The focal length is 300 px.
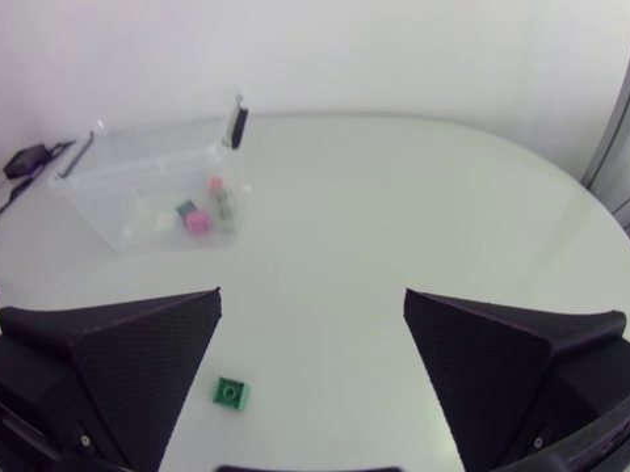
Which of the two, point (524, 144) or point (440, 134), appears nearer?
point (440, 134)

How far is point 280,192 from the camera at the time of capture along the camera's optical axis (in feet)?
1.640

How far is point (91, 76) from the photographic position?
1.901 feet

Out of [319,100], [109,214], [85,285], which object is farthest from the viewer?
[319,100]

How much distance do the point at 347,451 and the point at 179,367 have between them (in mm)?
255

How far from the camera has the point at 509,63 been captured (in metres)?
0.504

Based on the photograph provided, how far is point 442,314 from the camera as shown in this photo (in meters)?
0.088

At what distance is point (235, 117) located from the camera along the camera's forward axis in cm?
34.9

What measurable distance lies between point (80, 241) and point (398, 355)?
1.913ft

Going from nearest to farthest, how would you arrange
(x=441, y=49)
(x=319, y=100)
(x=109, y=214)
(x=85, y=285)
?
(x=109, y=214)
(x=85, y=285)
(x=441, y=49)
(x=319, y=100)

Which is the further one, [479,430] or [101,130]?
[101,130]

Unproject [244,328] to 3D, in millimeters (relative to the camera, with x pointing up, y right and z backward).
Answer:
(-114, -86, -347)

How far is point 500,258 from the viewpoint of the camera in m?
0.384

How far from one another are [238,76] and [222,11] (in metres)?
0.169

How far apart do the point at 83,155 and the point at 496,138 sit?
0.851 metres

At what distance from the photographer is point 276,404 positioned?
28.5cm

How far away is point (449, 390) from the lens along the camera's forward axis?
81 mm

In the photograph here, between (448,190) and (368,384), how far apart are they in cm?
35.2

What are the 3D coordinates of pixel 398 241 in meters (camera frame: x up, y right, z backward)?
(-0.009, 0.120, -0.419)

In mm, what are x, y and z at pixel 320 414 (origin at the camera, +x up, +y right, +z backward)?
(-190, 6, -276)

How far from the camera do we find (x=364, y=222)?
0.446m

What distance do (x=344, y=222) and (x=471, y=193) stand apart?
242mm

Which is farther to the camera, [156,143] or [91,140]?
[156,143]
